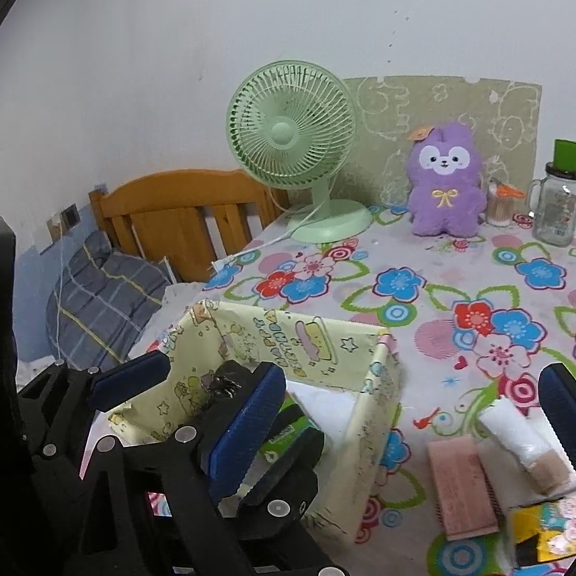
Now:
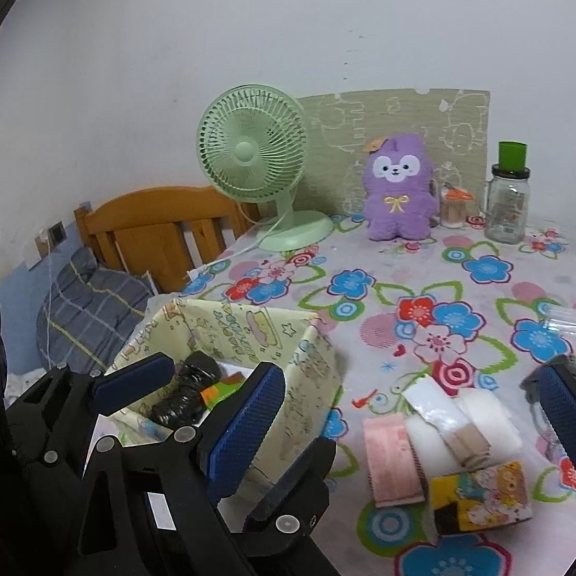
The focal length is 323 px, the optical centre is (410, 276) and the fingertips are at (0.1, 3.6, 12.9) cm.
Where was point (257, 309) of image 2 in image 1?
[309, 318]
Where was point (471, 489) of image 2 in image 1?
[553, 520]
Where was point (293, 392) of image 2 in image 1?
[367, 427]
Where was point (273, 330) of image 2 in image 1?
[329, 344]
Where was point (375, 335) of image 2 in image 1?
[432, 345]
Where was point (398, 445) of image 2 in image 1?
[470, 472]
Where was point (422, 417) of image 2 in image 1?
[499, 443]
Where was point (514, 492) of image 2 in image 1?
out of view
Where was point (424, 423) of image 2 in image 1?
[501, 449]
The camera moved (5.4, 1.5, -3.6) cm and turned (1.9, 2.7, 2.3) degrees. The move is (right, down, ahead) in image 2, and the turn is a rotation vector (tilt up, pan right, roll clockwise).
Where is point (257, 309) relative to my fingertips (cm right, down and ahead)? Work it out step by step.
Match in image 1: (309, 318)
Lens distortion: too large to triangulate
Depth by eye ≈ 27.9 cm
Right of the camera ≈ -14.5 cm
Down from the camera ≈ 3.1 cm
Offset = (right, down, depth) - fingertips = (-14.5, 3.1, 27.9) - (0.1, 3.6, 12.9) = (-14.6, -0.5, 15.0) cm
Between the fingers? no
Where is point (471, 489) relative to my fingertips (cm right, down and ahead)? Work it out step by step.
Match in image 1: (553, 520)
Lens distortion: too large to triangulate
Depth by eye ≈ 19.3 cm
Right of the camera ≈ 4.4 cm
Down from the camera ≈ 15.4 cm
Offset = (right, down, depth) - fingertips = (4.4, 15.4, 19.3) - (0.1, 3.6, 12.9) = (4.3, 11.8, 6.4) cm
Between the fingers? no
